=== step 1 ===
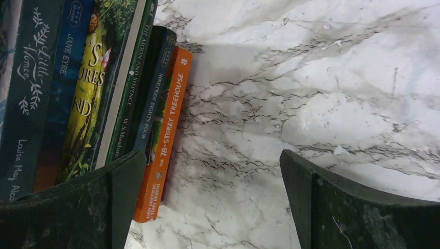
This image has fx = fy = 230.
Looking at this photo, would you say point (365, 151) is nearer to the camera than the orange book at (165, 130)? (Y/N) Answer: Y
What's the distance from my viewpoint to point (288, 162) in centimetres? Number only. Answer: 13.1
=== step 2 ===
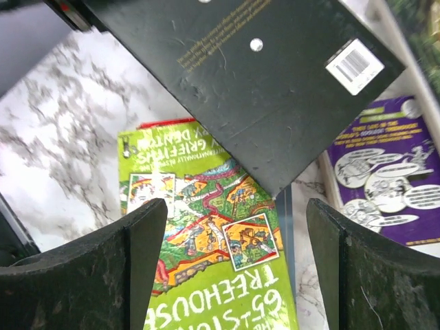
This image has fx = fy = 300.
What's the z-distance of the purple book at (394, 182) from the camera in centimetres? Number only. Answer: 30.0
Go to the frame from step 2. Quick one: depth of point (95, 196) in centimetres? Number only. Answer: 41.9
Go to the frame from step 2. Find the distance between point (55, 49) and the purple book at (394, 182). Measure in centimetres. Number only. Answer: 54.6
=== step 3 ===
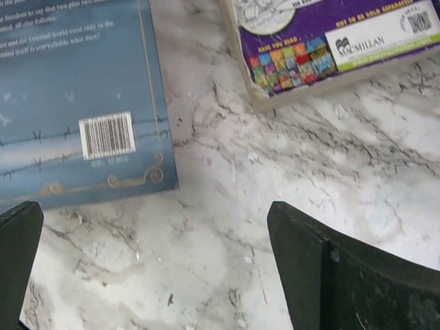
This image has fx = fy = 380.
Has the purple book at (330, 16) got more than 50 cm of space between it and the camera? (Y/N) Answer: N
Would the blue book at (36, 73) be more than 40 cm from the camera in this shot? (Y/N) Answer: N
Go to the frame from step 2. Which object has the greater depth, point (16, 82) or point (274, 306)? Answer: point (16, 82)
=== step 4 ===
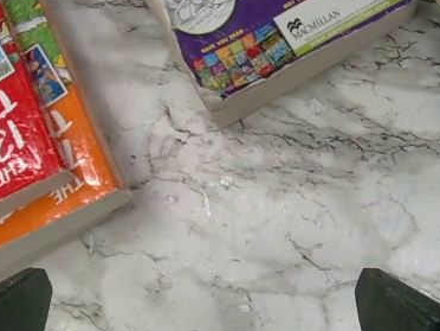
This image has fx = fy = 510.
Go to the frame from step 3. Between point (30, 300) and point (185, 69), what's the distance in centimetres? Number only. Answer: 22.4
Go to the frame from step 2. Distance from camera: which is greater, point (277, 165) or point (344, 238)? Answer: point (277, 165)
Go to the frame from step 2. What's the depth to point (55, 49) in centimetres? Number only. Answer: 51.7
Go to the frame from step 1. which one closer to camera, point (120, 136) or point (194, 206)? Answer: point (120, 136)
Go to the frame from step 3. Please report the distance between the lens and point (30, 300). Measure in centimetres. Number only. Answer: 29.1
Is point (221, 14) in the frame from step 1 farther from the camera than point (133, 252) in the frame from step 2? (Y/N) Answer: Y
